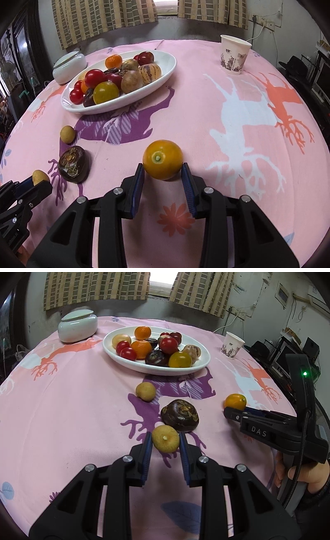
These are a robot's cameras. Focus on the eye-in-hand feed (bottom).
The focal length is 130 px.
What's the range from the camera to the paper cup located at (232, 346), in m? 0.340m
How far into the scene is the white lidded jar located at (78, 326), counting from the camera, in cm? 24.1cm
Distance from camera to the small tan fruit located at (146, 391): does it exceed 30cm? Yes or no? No
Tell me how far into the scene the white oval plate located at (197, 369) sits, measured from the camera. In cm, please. 21.5cm
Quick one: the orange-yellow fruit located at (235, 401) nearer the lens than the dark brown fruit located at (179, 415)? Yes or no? No
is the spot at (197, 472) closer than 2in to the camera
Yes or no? No
